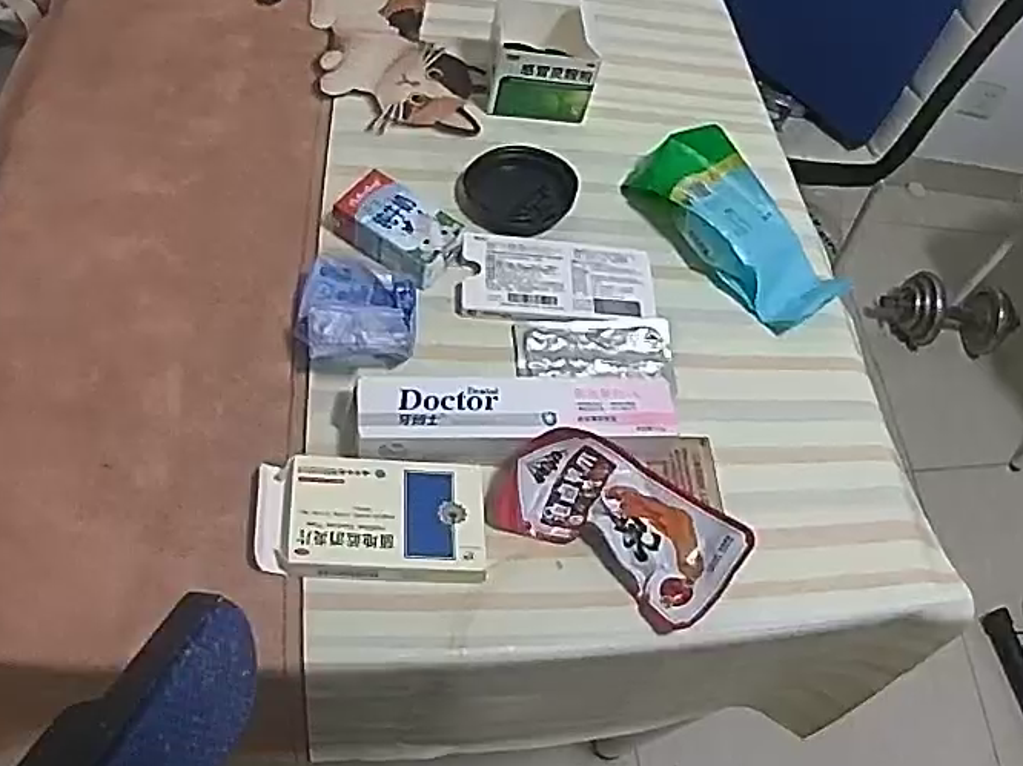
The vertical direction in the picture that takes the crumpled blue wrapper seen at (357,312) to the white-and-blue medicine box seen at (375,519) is down.
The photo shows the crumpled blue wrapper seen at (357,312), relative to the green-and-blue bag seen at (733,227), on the left.
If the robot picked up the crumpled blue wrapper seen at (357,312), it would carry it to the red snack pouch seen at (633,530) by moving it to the right in the frame.
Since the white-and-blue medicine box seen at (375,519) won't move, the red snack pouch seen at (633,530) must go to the left in the image to meet it.
